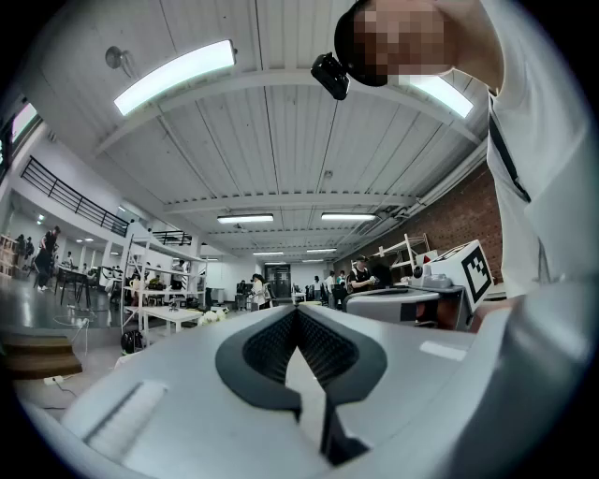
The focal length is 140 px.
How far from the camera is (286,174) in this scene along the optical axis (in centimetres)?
222.5

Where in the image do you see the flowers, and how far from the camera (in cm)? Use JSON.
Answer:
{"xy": [213, 315], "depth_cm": 69.4}

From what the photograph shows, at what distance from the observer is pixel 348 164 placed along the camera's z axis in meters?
2.038

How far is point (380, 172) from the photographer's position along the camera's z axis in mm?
2190

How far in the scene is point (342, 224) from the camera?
4.329 meters

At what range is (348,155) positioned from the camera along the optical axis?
187.8cm

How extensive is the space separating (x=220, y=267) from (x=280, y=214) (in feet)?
12.882

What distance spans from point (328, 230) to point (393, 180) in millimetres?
2610

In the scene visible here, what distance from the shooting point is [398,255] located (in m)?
3.609

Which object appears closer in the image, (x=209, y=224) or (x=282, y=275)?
(x=209, y=224)

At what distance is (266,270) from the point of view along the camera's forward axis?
5660 mm

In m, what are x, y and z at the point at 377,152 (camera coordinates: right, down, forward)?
(1.212, -1.302, 1.787)

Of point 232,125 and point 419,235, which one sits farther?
point 419,235

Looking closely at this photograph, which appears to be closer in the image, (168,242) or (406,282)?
(406,282)

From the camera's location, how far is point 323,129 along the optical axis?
58.12 inches

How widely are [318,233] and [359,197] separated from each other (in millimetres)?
2066

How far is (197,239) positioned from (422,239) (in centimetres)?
617.0

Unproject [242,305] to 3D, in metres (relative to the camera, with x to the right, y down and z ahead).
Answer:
(-2.372, 2.905, 5.581)
